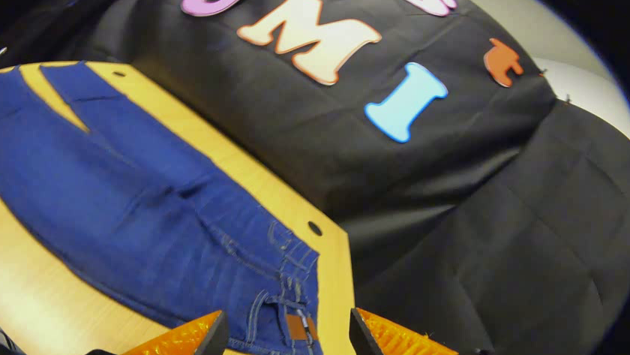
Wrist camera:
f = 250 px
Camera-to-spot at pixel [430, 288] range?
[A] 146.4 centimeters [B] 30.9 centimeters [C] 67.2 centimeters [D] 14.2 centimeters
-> [C] 67.2 centimeters
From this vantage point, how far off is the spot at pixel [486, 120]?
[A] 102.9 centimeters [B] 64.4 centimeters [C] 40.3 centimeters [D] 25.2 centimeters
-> [B] 64.4 centimeters
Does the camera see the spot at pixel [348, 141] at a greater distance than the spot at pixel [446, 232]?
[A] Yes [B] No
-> [B] No
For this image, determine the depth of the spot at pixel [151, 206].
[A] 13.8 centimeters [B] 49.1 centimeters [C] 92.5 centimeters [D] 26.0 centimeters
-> [D] 26.0 centimeters
